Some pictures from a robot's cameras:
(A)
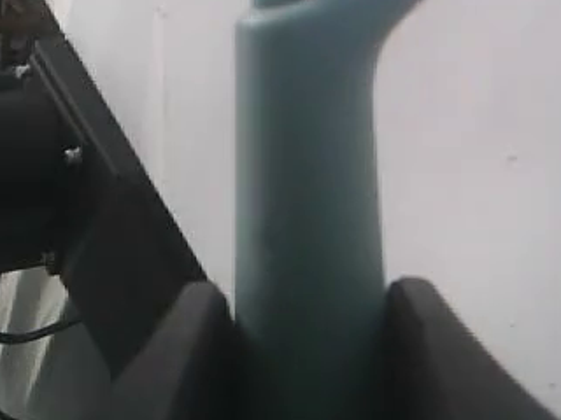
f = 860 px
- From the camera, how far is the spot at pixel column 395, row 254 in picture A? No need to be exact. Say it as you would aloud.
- Twenty-six centimetres
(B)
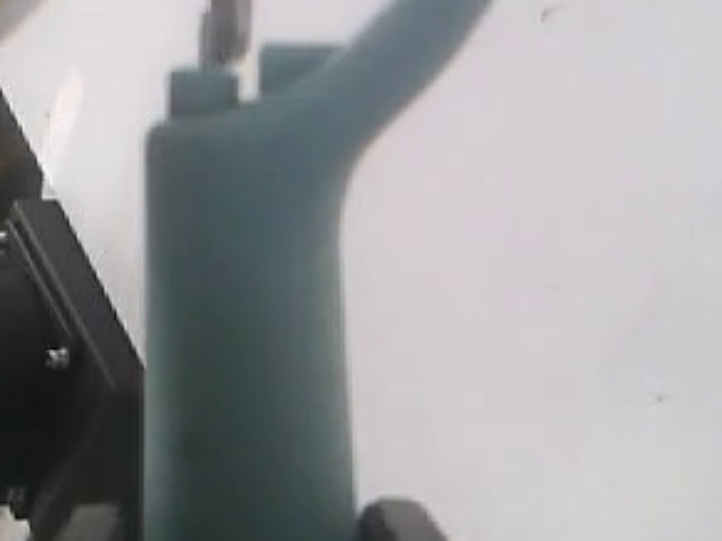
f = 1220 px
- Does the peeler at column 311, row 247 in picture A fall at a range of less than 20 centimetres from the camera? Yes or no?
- Yes
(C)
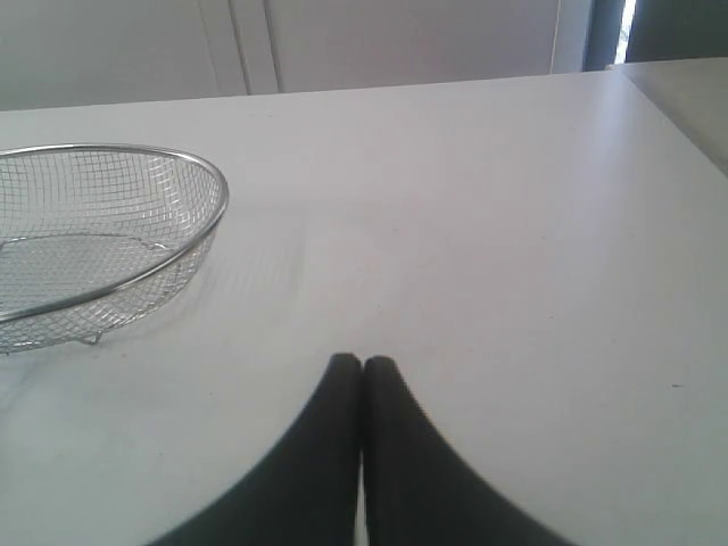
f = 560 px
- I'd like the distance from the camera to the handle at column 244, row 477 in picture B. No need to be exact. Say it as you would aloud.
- Ten centimetres
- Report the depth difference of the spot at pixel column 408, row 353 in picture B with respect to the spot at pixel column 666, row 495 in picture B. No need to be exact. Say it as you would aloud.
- Six centimetres
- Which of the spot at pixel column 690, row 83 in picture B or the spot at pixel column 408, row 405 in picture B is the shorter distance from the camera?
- The spot at pixel column 690, row 83 in picture B
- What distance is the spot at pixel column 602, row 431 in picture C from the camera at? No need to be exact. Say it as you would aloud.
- Twenty-eight centimetres
